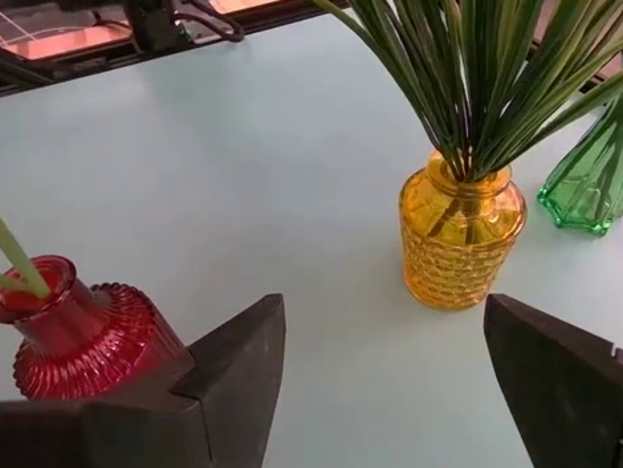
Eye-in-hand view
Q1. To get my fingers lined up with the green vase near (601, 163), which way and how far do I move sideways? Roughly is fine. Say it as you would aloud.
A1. One hundred fifty-seven millimetres right

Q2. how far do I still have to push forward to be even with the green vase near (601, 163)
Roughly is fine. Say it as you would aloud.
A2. One hundred ninety-six millimetres

